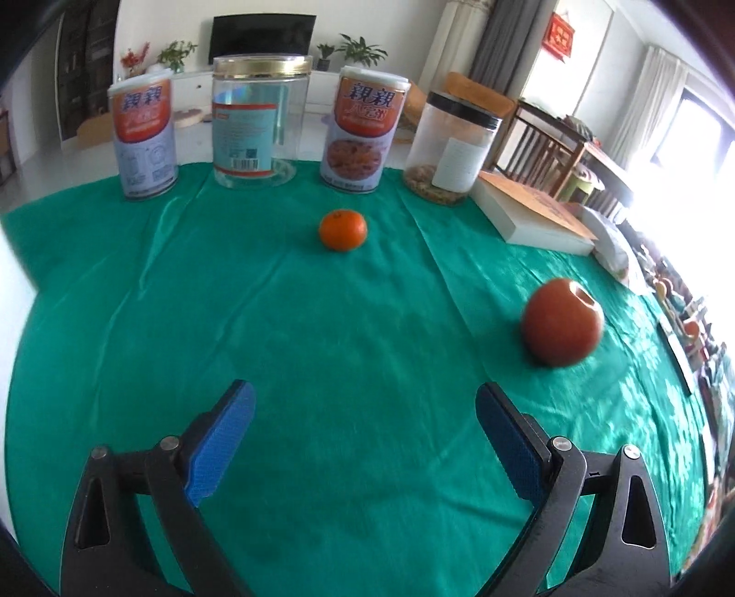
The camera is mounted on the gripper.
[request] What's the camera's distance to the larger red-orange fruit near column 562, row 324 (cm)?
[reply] 15.6
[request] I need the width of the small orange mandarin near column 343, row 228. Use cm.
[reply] 3.5
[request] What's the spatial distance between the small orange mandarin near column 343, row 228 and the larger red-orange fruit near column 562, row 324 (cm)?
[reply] 16.6
